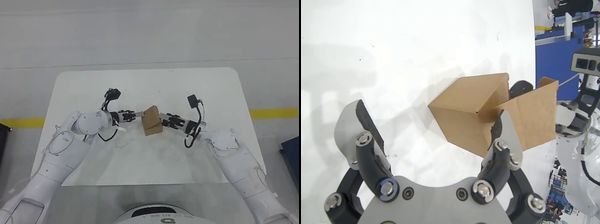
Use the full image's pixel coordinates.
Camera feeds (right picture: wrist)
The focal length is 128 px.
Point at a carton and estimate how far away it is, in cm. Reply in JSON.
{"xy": [465, 113], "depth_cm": 13.1}
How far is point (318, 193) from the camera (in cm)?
11.2
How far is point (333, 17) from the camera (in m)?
0.108
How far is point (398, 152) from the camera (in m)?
0.162
